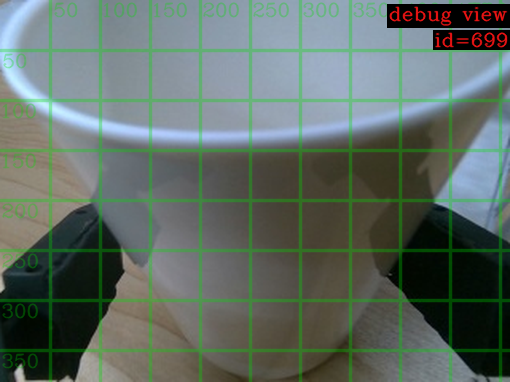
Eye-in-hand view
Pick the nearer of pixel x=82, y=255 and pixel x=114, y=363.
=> Pixel x=82, y=255.
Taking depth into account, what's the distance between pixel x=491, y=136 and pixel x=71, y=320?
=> 17.2 centimeters.
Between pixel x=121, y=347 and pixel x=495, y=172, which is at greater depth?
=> Pixel x=495, y=172.
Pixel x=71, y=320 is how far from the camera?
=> 6.5 centimeters.
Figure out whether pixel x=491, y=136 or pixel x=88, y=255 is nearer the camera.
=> Pixel x=88, y=255.
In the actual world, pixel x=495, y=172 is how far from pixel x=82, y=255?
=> 15.1 centimeters.
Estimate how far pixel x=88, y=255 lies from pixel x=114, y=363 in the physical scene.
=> 6.4 centimeters.
